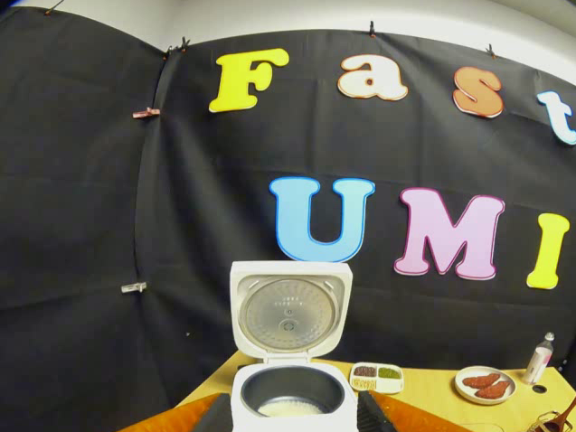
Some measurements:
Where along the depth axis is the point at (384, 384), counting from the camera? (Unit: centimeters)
63.6 cm
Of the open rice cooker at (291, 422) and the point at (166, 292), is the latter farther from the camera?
Yes
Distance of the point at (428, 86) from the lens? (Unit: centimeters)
82.2 cm
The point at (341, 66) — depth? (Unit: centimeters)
88.5 cm
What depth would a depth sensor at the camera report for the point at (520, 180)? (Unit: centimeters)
71.3 cm
